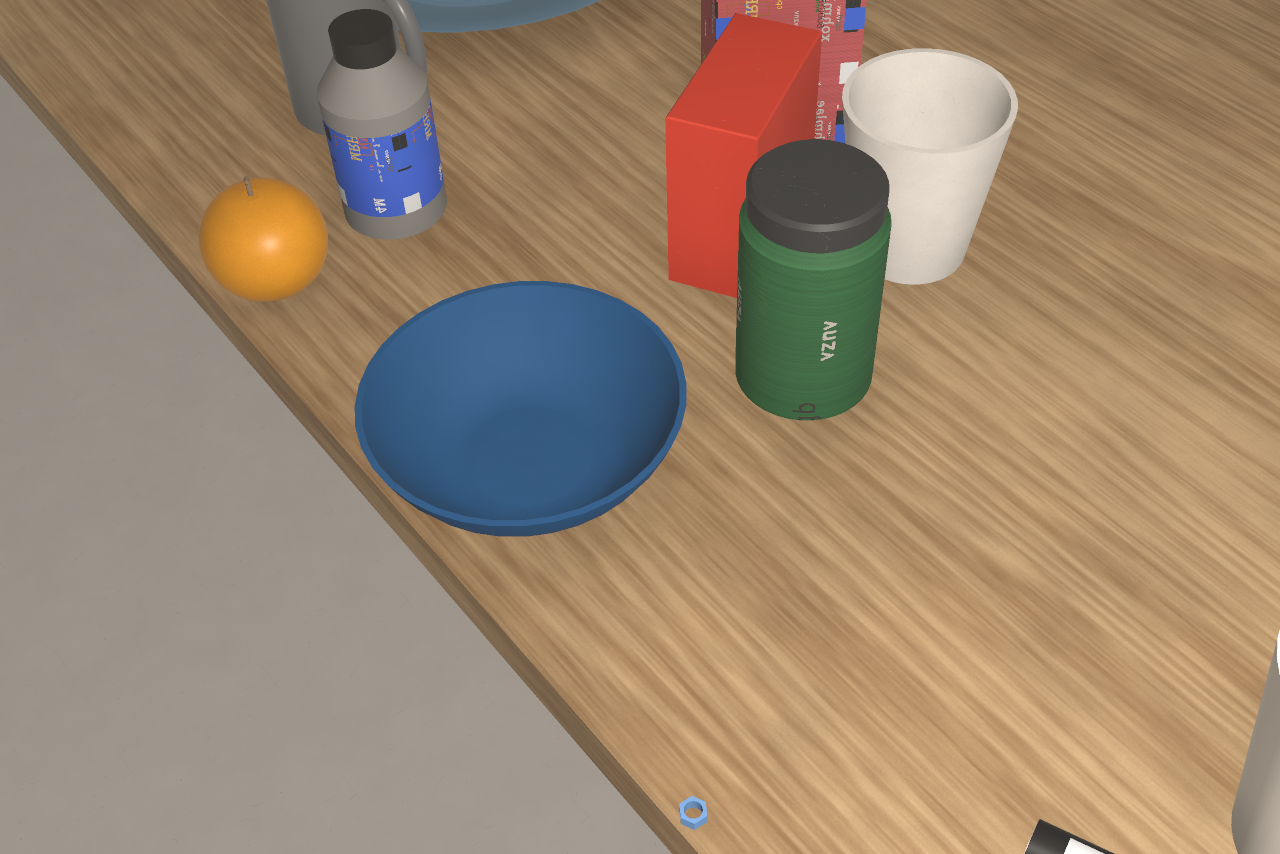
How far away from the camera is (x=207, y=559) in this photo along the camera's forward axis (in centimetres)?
160.5

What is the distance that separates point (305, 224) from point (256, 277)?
0.03 m

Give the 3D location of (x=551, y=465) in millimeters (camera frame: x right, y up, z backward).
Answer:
(-39, -17, -652)

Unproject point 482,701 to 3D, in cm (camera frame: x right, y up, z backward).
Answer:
(-15.6, -27.2, -147.8)

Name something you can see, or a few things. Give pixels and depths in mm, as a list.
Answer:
- bowl (521, 407): 675 mm
- cup (930, 180): 666 mm

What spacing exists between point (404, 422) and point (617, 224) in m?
0.18

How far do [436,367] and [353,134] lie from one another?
129 mm

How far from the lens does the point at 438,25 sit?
0.85 metres

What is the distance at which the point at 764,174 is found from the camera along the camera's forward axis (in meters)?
0.60

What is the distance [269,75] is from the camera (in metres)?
0.86

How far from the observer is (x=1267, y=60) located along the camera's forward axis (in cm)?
83.8

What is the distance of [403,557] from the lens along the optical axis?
1599 mm

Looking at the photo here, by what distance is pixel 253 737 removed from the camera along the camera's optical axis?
1.46 metres

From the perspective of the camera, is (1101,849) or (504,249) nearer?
(1101,849)

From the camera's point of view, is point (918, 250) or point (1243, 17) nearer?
point (918, 250)

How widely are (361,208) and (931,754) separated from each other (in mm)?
389

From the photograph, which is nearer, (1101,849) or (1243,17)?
(1101,849)

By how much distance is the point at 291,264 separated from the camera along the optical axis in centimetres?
70.0
